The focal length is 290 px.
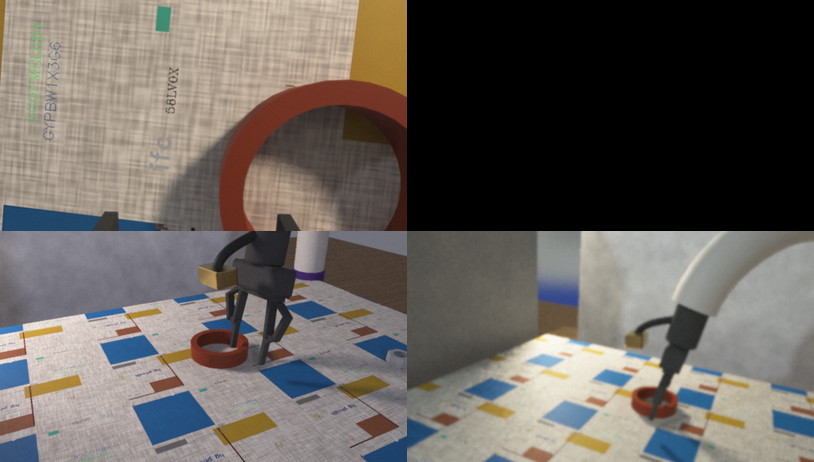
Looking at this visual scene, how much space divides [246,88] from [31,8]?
11.2 centimetres

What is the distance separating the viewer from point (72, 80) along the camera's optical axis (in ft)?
0.467

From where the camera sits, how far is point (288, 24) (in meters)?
0.136

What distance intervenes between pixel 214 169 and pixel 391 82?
3.64 inches

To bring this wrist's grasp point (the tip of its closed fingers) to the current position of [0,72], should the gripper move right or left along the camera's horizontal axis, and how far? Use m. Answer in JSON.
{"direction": "left", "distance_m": 0.099}

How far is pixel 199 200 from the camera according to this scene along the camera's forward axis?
0.142 m

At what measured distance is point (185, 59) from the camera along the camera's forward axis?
0.139 m

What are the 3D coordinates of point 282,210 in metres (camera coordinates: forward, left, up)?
(0.140, -0.038, -0.046)

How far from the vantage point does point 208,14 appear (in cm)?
13.7

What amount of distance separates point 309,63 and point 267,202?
0.069 metres

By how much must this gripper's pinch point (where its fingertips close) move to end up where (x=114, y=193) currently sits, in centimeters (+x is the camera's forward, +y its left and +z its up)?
(2.3, 4.2, 0.6)

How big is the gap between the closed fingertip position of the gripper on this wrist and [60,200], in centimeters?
7.4

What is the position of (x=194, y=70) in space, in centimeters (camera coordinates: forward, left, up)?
(13.9, 0.4, 2.1)

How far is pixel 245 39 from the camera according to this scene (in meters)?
0.137

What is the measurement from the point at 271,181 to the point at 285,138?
0.022 meters

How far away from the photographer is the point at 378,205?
0.137m

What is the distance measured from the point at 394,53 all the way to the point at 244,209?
10.1 centimetres

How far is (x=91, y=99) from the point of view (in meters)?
0.142

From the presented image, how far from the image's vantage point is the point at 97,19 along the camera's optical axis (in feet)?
0.460

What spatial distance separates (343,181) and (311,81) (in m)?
0.050

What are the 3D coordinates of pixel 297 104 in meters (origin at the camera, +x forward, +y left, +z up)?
(0.113, -0.037, 0.004)
